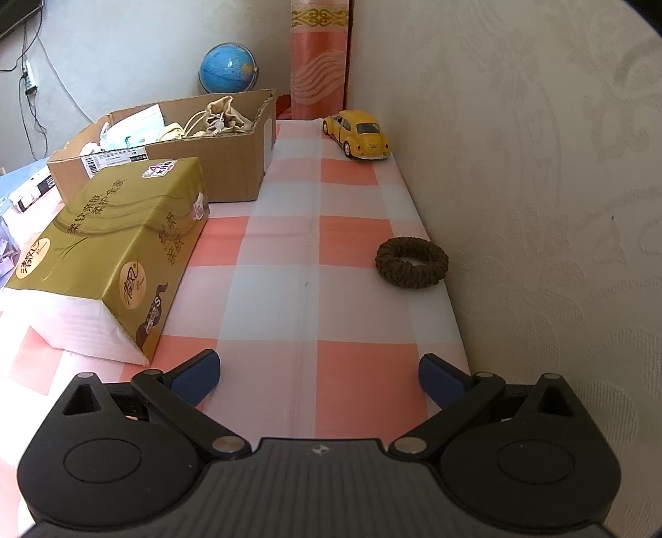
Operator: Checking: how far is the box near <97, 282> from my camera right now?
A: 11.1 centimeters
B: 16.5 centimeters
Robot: A
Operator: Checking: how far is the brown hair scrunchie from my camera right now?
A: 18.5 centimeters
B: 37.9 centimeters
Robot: A
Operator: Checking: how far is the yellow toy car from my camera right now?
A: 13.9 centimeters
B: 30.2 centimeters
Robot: B
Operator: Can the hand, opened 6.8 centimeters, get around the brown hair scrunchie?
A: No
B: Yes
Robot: B
